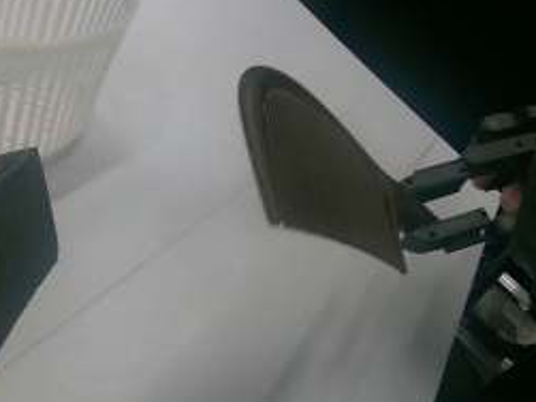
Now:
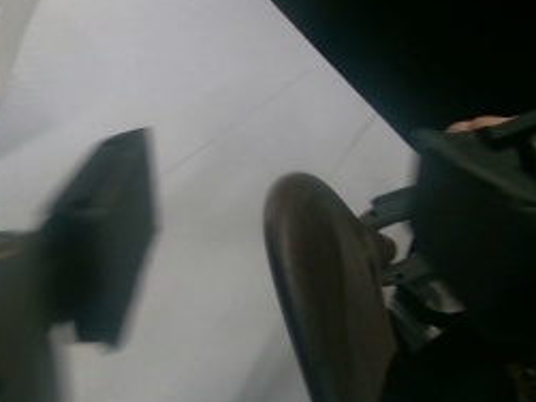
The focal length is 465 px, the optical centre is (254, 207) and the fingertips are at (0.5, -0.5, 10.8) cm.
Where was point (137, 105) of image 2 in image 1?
[203, 134]
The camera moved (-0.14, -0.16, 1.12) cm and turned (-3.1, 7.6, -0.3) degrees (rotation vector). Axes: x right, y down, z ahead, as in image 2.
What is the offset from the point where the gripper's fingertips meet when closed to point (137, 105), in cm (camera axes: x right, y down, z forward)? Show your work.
In image 1: (203, 134)
Lens distortion: small
Corrected for the turn = (203, 134) rotated by (3.1, -7.6, 0.3) degrees = (139, 105)
Parallax in x = 139 − 137 = 2 px, too small to triangulate
Depth by eye ≈ 33.3 cm
Right of the camera = (x − centre x) × depth / focal length = (137 − 254) × 33.3 / 465 = -8.4 cm
Down from the camera = (y − centre y) × depth / focal length = (105 − 207) × 33.3 / 465 = -7.3 cm
From the fingertips = (right, down, depth) − fingertips = (-8.4, -7.3, 33.3) − (0.5, -0.5, 10.8) = (-8.9, -6.8, 22.5) cm
Would closing now pinch that exact spot? no
